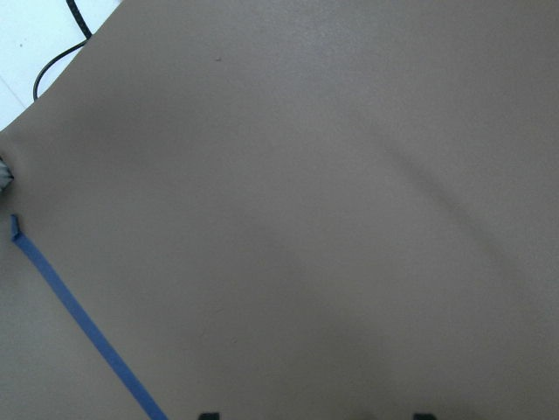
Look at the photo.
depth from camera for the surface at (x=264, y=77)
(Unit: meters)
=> ~0.249 meters
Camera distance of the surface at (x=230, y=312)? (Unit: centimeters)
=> ~25.3 centimeters
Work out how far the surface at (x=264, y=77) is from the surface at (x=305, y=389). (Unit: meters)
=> ~0.191 meters
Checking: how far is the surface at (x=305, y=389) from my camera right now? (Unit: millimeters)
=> ~242 millimeters
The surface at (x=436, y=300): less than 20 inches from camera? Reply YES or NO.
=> YES
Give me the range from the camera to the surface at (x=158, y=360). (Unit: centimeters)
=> ~26.4 centimeters
